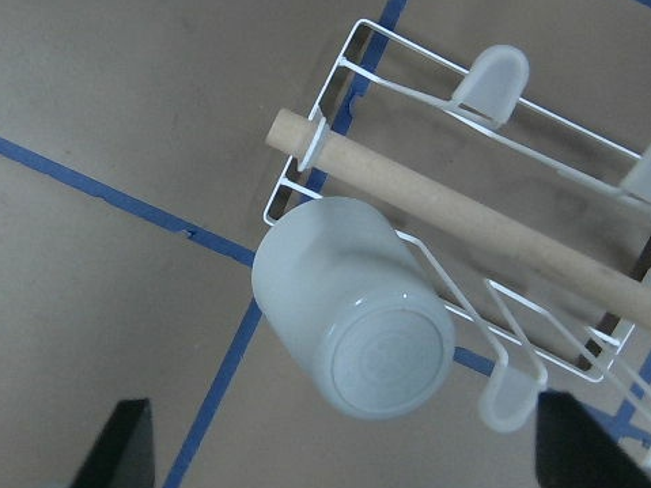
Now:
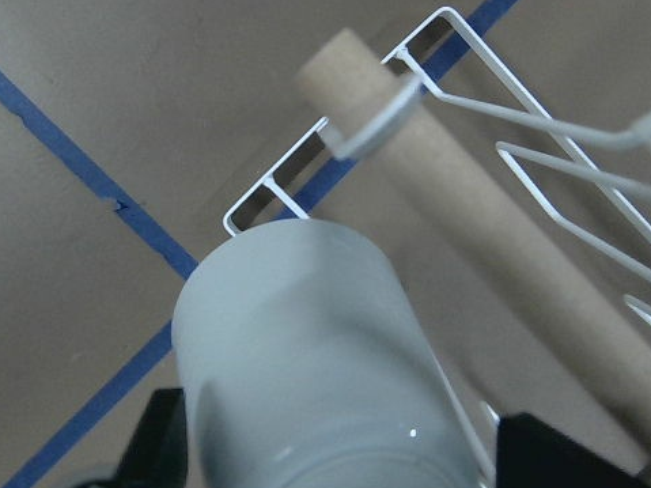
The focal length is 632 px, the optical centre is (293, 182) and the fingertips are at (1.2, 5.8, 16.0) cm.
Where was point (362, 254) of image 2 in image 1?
[351, 209]
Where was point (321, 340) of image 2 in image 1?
[336, 265]
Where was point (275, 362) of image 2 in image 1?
[317, 288]
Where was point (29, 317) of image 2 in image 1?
[156, 330]
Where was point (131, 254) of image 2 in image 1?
[209, 263]
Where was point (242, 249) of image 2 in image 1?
[279, 232]
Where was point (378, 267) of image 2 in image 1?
[363, 214]
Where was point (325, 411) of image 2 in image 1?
[349, 303]
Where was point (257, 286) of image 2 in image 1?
[295, 252]
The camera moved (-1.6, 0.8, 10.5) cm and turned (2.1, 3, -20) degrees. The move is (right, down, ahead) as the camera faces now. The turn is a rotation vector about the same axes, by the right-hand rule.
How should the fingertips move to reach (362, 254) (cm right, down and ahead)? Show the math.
Match in image 1: (351, 209)
Lens distortion: small
With the camera's turn undone = (351, 209) rotated by (-2.1, -3, 20) degrees = (302, 244)
Parallax in x = 302 - 362 = -60 px
Pixels from centre = 302 - 293 = 9 px
Depth = (focal length * move right - pixels from centre * move ahead) / parallax = (632 * (-1.6) - 9 * 10.5) / (-60) = (-1011.2 - 94.5) / (-60) = -1105.7 / (-60) = 18.4 cm
Right of the camera = (x - centre x) * depth / focal length = (362 - 293) * 18.4 / 632 = 2.0 cm
Down from the camera = (y - centre y) * depth / focal length = (254 - 182) * 18.4 / 632 = 2.1 cm
From the fingertips = (right, down, depth) - fingertips = (2.0, 2.1, 18.4) - (1.2, 5.8, 16.0) = (0.8, -3.7, 2.4) cm
Is that point where the fingertips would close? no
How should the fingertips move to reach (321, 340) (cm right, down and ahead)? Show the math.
Match in image 1: (336, 265)
Lens distortion: small
With the camera's turn undone = (336, 265) rotated by (-2.1, -3, 20) degrees = (269, 292)
Parallax in x = 269 - 321 = -52 px
Pixels from centre = 269 - 293 = -24 px
Depth = (focal length * move right - pixels from centre * move ahead) / parallax = (632 * (-1.6) - (-24) * 10.5) / (-52) = (-1011.2 - (-252)) / (-52) = -759.2 / (-52) = 14.6 cm
Right of the camera = (x - centre x) * depth / focal length = (321 - 293) * 14.6 / 632 = 0.6 cm
Down from the camera = (y - centre y) * depth / focal length = (340 - 182) * 14.6 / 632 = 3.6 cm
From the fingertips = (right, down, depth) - fingertips = (0.6, 3.6, 14.6) - (1.2, 5.8, 16.0) = (-0.6, -2.2, -1.4) cm
Is that point where the fingertips would close? no
